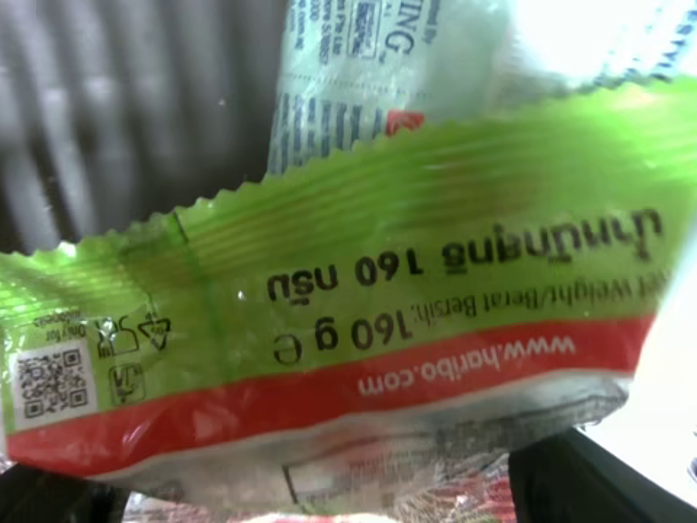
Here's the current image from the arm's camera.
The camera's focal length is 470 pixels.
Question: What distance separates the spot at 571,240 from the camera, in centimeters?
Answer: 6.2 centimeters

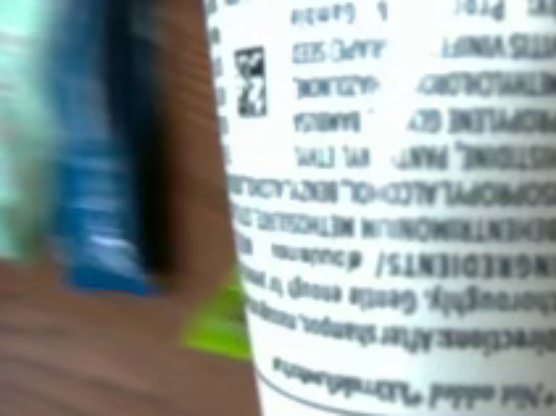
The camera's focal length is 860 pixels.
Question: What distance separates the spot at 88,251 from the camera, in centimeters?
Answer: 35.1 centimeters

